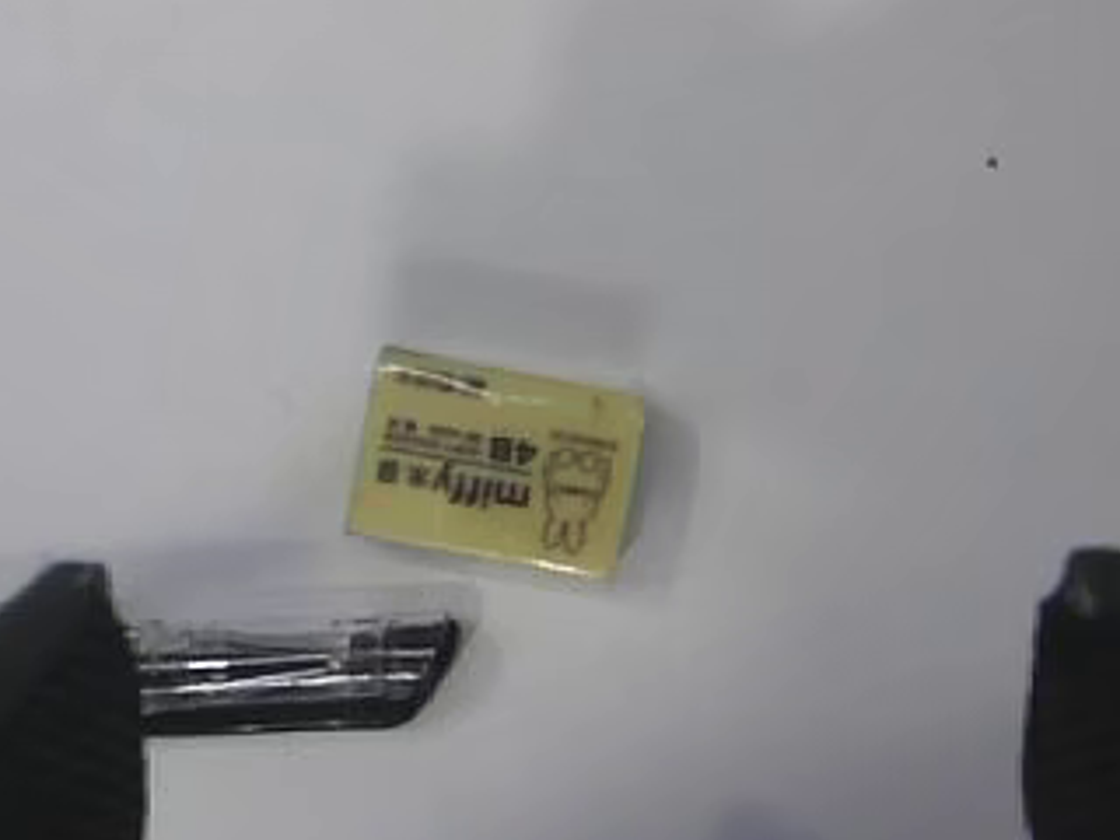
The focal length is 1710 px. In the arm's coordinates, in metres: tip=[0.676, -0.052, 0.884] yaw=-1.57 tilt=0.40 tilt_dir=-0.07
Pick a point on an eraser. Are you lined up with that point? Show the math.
Eraser: at (495, 467)
Where the gripper would land: (547, 444)
Error right in the image ≈ -0.006 m
Error up in the image ≈ -0.003 m
Image right, in the arm's axes = (cos(yaw), sin(yaw)) = (cos(-1.57), sin(-1.57)) = (0.001, -1.000)
Image up, in the arm's axes = (-sin(yaw), cos(yaw)) = (1.000, 0.001)
Move = error right × image right + error up × image up = -0.006 × (0.001, -1.000) + (-0.003) × (1.000, 0.001) = (-0.003, 0.006) m
Target = tip + move = (0.676, -0.052) + (-0.003, 0.006) = (0.673, -0.046) m
Length of the move = √((-0.003)² + 0.006²) = 0.007 m
Lined up (within 0.02 m)? 0.007 < 0.02, so yes
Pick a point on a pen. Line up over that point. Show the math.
Pen: at (285, 680)
Where the gripper would land: (547, 444)
Error right in the image ≈ -0.031 m
Error up in the image ≈ -0.028 m
Image right, in the arm's axes = (cos(yaw), sin(yaw)) = (cos(-1.57), sin(-1.57)) = (0.001, -1.000)
Image up, in the arm's axes = (-sin(yaw), cos(yaw)) = (1.000, 0.001)
Move = error right × image right + error up × image up = -0.031 × (0.001, -1.000) + (-0.028) × (1.000, 0.001) = (-0.028, 0.031) m
Target = tip + move = (0.676, -0.052) + (-0.028, 0.031) = (0.648, -0.021) m
Length of the move = √((-0.028)² + 0.031²) = 0.042 m
Lined up to begin with (within 0.02 m)? 0.042 ≥ 0.02, so no
